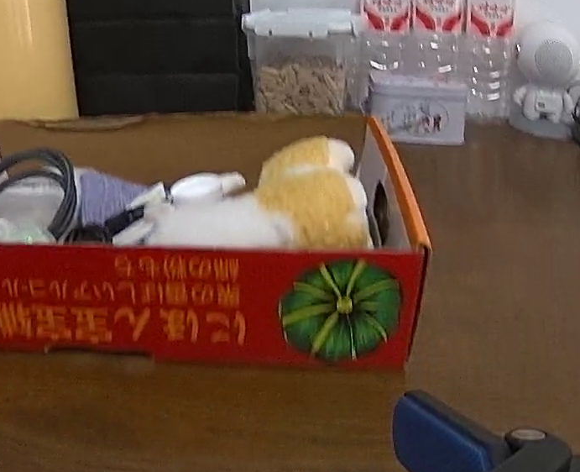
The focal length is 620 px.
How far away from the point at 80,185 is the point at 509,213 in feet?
1.124

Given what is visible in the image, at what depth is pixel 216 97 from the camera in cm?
67.9

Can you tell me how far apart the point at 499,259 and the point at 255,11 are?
1.547 ft

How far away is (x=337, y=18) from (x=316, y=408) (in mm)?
479

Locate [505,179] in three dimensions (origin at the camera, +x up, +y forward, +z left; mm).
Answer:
(54, 573, -208)

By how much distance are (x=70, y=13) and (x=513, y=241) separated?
21.04 inches

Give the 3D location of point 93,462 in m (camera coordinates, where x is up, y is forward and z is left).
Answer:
(-0.100, 0.252, 0.084)

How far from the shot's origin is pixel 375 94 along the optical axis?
2.120 ft

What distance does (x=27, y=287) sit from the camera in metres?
0.295

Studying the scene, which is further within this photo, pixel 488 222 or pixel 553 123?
pixel 553 123

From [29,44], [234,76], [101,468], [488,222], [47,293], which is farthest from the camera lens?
[234,76]

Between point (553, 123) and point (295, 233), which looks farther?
point (553, 123)

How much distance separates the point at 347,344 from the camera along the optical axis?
1.012ft

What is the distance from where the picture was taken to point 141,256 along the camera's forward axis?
0.285 metres

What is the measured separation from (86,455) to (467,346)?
0.691 ft

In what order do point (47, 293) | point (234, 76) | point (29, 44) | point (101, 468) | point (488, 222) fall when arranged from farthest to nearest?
point (234, 76), point (29, 44), point (488, 222), point (47, 293), point (101, 468)

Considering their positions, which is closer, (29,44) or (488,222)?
(488,222)

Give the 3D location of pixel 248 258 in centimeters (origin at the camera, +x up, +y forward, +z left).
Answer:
(-1.0, 28.6, 1.9)

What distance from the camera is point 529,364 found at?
1.060ft

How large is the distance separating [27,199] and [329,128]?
237mm

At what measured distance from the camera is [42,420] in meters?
0.273

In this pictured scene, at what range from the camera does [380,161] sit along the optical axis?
422 millimetres

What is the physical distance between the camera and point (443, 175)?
0.577m
